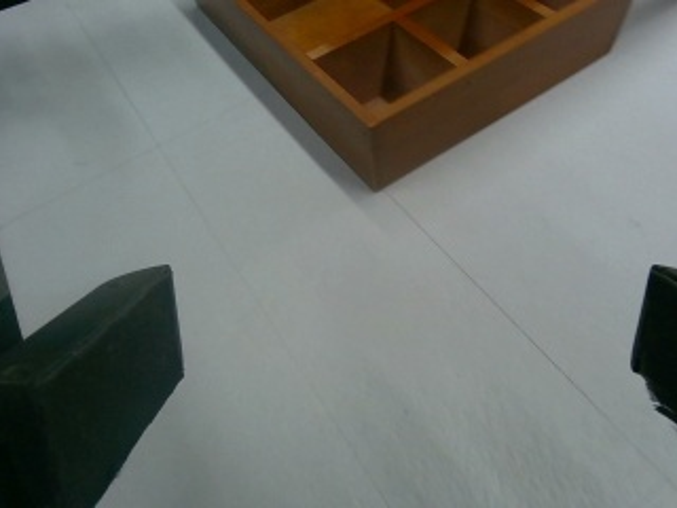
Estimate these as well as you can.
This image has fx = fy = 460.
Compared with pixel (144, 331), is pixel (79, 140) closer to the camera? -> No
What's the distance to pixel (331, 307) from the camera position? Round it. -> About 23 centimeters
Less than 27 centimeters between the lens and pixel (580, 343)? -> Yes
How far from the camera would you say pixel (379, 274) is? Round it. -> About 23 centimeters
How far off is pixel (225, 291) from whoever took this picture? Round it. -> About 24 centimeters
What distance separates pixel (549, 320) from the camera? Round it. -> About 21 centimeters
